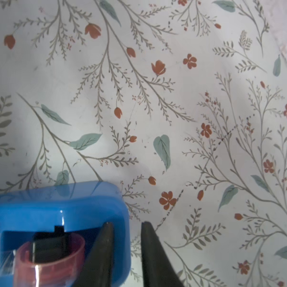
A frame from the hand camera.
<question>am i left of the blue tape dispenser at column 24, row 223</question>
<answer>No.</answer>
